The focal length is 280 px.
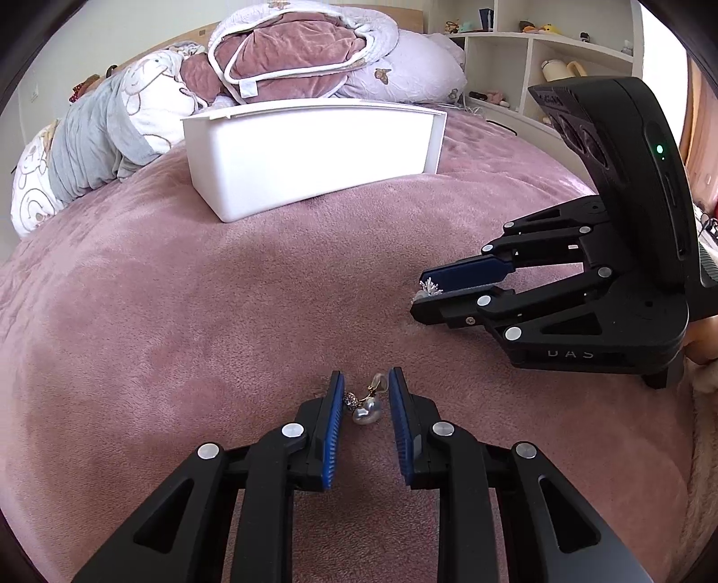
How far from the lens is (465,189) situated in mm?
287

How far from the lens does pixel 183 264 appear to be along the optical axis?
0.557ft

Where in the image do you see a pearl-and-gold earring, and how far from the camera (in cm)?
(367,406), 11.6 cm

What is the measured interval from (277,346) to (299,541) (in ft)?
0.321

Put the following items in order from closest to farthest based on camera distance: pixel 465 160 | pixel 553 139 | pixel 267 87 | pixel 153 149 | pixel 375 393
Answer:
pixel 375 393 → pixel 465 160 → pixel 153 149 → pixel 553 139 → pixel 267 87

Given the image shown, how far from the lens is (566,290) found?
0.093 meters

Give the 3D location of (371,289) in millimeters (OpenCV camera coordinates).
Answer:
(6, -13, 177)

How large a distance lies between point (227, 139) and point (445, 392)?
22.6 centimetres

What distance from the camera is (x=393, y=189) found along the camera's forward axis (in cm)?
27.7

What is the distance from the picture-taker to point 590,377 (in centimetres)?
12.4

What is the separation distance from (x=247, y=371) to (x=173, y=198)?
0.775 ft

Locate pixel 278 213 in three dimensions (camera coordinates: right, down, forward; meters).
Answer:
(-0.076, -0.087, 0.232)

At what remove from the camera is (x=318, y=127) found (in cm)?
20.6

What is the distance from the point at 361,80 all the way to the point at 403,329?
871mm

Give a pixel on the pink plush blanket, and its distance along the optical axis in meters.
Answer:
[180, 314], 0.142 meters

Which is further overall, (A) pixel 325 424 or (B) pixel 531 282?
(B) pixel 531 282

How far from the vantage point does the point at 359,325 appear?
0.521 feet

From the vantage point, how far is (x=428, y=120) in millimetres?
286

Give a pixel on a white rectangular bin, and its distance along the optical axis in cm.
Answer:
[310,157], 22.4 cm

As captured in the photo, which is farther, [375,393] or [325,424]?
[375,393]
